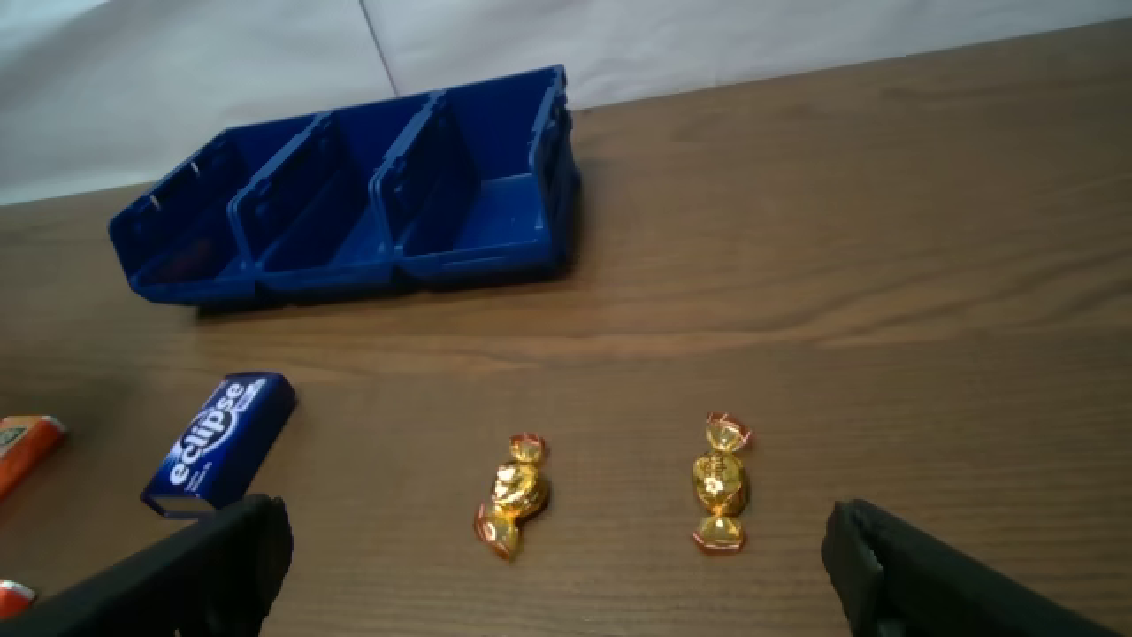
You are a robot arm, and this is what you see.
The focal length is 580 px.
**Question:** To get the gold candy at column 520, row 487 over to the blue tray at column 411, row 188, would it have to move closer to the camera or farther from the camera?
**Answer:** farther

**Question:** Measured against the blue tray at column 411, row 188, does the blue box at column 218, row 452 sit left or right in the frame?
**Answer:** left

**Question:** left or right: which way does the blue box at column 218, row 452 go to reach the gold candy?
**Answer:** right

